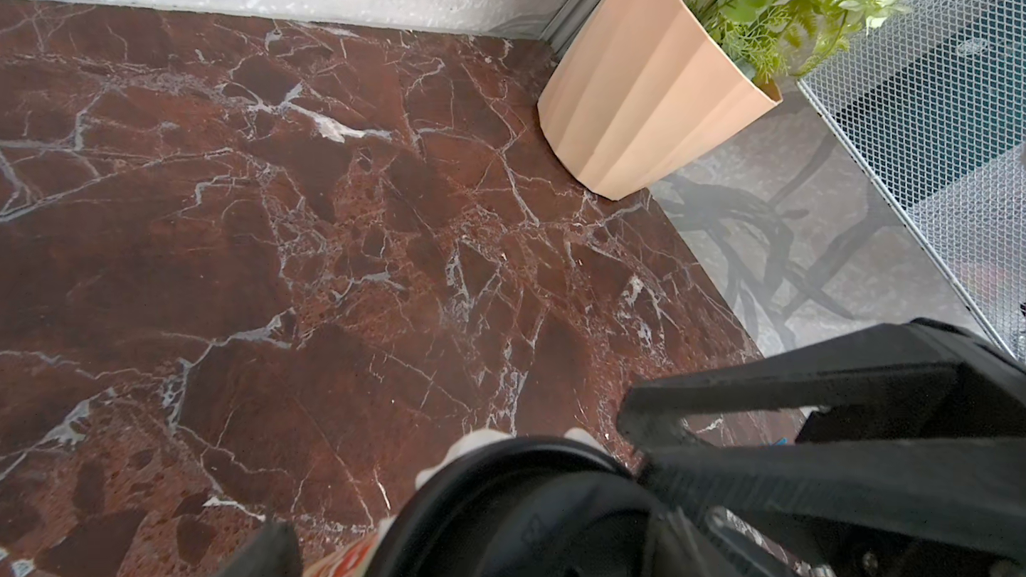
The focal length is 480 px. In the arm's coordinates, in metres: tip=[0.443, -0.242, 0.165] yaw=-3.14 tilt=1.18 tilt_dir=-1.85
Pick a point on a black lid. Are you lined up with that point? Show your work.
Black lid: at (532, 552)
Going straight down, the gripper lands at: (472, 544)
Gap right in the image ≈ 0.000 m
Gap up in the image ≈ -0.003 m
Image right, in the arm's axes = (cos(yaw), sin(yaw)) = (cos(-3.14), sin(-3.14)) = (-1.000, -0.002)
Image up, in the arm's axes = (-sin(yaw), cos(yaw)) = (0.002, -1.000)
Move = gap right · image right + gap up · image up = 0.000 · (-1.000, -0.002) + (-0.003) · (0.002, -1.000) = (0.000, 0.003) m
Goal = tip + move = (0.443, -0.242) + (0.000, 0.003) = (0.443, -0.239) m
Length of the move = √(0.000² + 0.003²) = 0.003 m
Lined up (within 0.02 m)? 0.003 < 0.02, so yes
